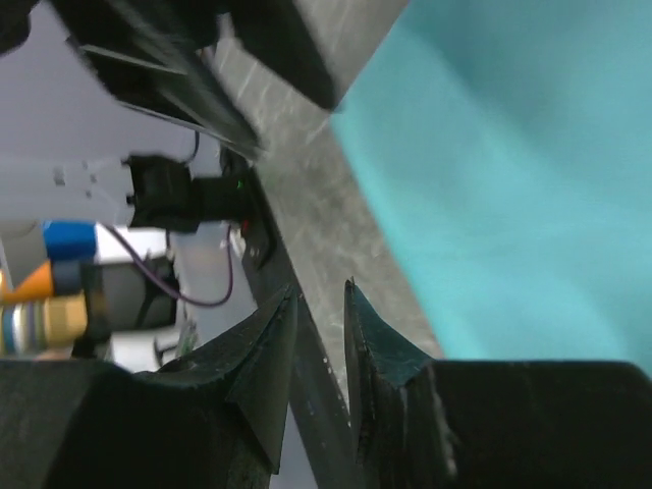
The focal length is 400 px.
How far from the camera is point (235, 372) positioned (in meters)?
0.070

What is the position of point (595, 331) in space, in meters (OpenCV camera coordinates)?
(0.121, 0.041, 0.184)

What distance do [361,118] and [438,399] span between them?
12.10 inches

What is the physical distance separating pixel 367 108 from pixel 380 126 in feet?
0.074

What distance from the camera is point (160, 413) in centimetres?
4.6

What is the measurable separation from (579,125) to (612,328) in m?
0.093

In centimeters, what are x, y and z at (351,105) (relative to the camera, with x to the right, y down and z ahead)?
(1.5, -11.2, 32.8)

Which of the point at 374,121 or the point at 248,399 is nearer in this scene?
the point at 248,399

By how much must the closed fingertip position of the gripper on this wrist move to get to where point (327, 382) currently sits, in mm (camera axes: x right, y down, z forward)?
(-1, 123, 256)

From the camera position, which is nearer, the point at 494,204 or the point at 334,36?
the point at 494,204

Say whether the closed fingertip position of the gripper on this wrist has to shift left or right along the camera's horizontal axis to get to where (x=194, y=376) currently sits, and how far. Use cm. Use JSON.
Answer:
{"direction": "left", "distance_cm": 1.8}

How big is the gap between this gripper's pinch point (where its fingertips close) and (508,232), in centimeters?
12.4

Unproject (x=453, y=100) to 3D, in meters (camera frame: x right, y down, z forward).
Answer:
(0.072, -0.086, 0.240)

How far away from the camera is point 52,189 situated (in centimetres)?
39.2

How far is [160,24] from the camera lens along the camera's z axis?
0.122 metres

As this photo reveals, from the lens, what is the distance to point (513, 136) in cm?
21.0

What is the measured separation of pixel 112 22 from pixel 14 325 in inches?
105.29

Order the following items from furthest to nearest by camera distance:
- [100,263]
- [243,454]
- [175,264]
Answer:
1. [100,263]
2. [175,264]
3. [243,454]

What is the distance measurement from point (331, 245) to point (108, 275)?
2.144 m

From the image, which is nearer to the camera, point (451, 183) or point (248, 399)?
point (248, 399)

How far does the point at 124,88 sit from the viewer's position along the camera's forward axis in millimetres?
160

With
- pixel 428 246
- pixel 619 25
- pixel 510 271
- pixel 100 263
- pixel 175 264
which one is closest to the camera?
pixel 619 25

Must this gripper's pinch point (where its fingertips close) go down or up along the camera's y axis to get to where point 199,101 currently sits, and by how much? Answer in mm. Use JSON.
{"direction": "up", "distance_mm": 66}

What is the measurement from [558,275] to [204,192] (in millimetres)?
407

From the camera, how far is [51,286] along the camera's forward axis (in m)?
2.251

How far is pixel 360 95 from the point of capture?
1.041 ft

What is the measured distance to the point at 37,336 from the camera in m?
2.200
